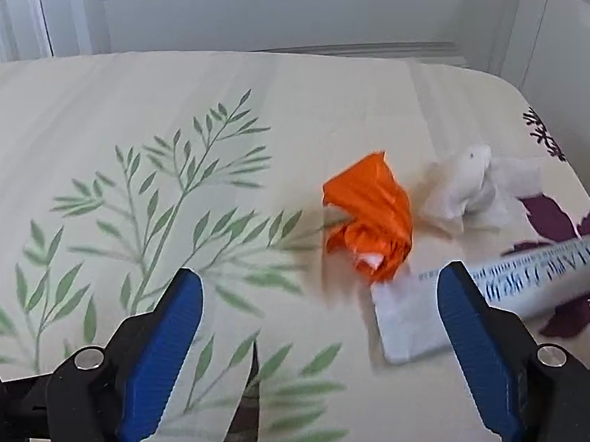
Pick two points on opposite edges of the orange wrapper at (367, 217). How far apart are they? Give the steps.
True size ≈ 5.9 cm
Opposite edges: (365, 156), (371, 284)
Apparent size = √((371 − 365)² + (284 − 156)²) = 128 px
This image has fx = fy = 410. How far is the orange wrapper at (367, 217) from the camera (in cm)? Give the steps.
Distance = focal length × true size ÷ apparent size = 410 × 5.9 ÷ 128 = 18.9 cm
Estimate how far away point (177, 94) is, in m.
0.315
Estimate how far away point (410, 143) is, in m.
0.277
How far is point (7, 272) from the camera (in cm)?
17.2
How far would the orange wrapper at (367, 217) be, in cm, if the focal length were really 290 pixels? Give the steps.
Distance = focal length × true size ÷ apparent size = 290 × 5.9 ÷ 128 = 13.4 cm
